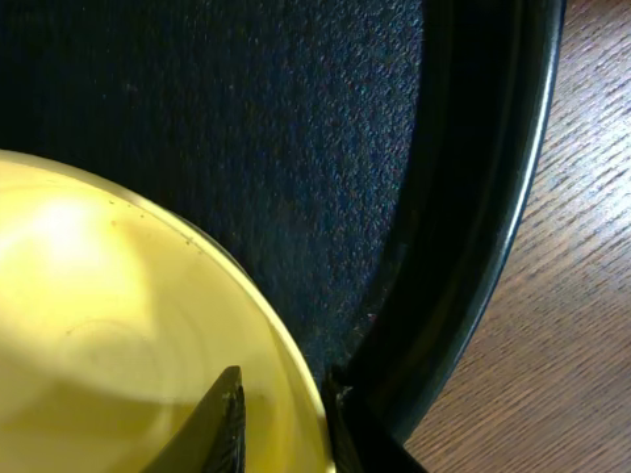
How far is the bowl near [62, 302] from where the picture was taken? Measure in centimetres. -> 10.7 cm
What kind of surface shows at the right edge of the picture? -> A brown wood-grain surface
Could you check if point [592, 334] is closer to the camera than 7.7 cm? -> no
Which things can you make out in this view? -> A yellow bowl, a black tray with a raised rim, a brown wood-grain surface and dark gripper tips.
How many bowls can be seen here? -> Just one
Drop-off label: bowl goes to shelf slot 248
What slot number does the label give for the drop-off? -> Slot 248
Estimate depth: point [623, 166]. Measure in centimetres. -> 11.9 cm
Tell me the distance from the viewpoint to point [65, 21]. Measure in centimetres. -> 10.5 cm
